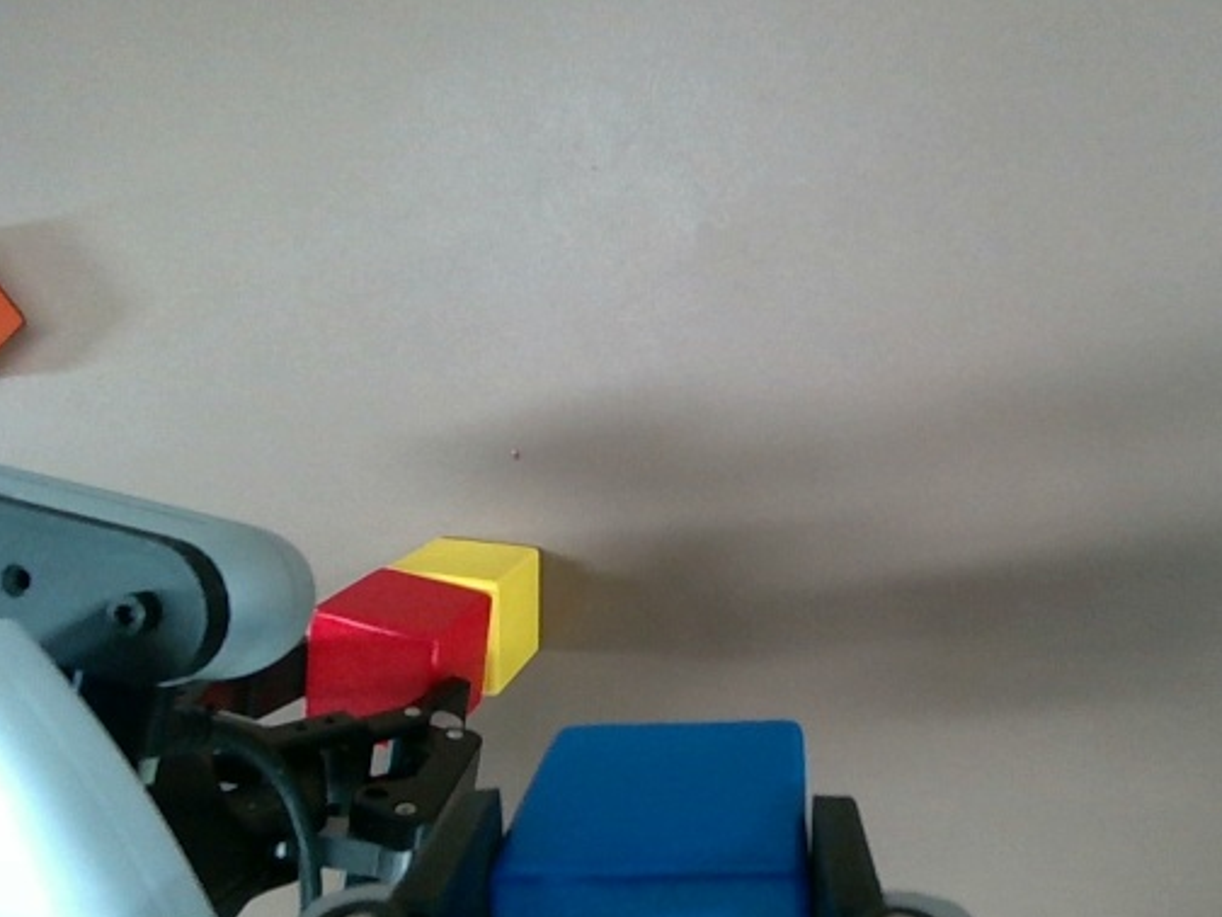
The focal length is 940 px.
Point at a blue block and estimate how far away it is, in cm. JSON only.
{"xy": [658, 891], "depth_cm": 13.6}
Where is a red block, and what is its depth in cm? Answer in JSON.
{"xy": [391, 634], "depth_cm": 32.3}
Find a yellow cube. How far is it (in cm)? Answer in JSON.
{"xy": [515, 605], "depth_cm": 39.1}
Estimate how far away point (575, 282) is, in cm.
38.4
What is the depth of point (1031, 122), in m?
0.341
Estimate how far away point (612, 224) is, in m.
0.375
